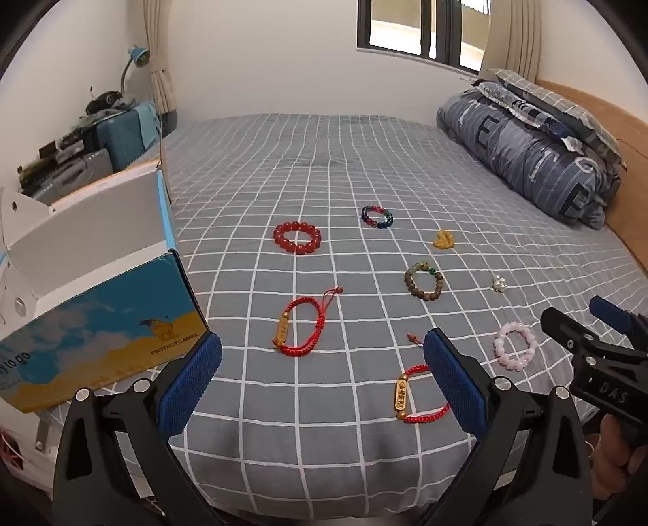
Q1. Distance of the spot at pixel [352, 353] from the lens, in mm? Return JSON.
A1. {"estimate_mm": 228}

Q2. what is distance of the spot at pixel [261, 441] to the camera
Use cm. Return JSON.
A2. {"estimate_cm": 16}

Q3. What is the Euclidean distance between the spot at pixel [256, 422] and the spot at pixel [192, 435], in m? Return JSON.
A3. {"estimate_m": 0.06}

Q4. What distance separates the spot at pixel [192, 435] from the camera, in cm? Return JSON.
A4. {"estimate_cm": 15}

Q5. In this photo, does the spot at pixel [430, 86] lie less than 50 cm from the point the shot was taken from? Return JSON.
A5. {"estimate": false}

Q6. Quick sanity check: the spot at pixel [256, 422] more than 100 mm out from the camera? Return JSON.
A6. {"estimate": true}

